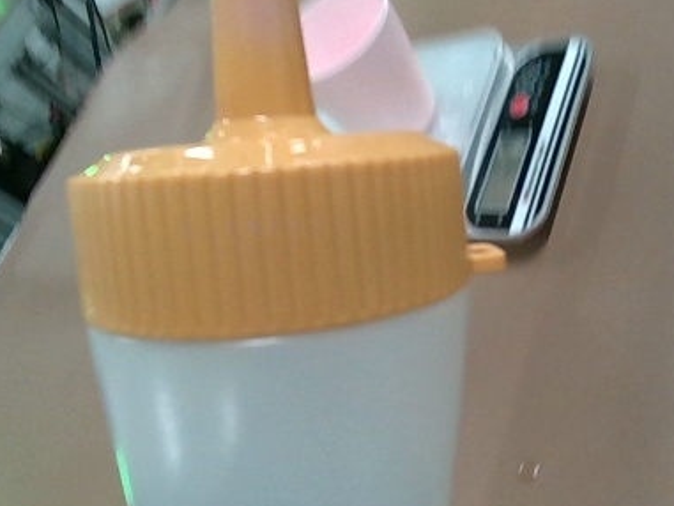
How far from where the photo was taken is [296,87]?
0.095 m

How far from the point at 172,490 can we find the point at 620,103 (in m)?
0.388

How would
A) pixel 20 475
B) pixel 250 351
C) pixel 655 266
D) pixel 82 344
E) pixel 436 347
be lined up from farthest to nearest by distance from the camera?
pixel 82 344 > pixel 20 475 > pixel 655 266 > pixel 436 347 > pixel 250 351

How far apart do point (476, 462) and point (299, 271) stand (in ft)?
0.947

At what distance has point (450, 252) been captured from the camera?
92mm

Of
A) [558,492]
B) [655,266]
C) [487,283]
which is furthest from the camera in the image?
[487,283]

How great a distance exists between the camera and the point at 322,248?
8.1 cm

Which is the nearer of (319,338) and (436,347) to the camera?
(319,338)

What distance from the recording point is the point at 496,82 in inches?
17.19

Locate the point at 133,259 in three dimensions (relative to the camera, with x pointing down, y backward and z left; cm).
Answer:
(0.1, -8.4, 2.4)

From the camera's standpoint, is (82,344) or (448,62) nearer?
(448,62)

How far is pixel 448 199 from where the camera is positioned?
91 mm

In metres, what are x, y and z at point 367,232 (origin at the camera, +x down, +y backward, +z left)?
(-0.002, -0.083, -0.004)

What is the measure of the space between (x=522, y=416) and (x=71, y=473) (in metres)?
0.354

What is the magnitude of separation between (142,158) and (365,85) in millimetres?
316

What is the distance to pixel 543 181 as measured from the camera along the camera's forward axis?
38.2cm

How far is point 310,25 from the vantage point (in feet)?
1.368

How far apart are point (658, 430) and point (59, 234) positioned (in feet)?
2.053

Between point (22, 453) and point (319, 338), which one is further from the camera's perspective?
point (22, 453)

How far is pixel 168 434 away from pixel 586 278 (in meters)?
0.309

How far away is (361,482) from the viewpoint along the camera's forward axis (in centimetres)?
9.3

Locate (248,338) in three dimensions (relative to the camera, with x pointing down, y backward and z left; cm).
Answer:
(1.0, -8.2, 1.0)

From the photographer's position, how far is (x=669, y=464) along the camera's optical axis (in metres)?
0.287
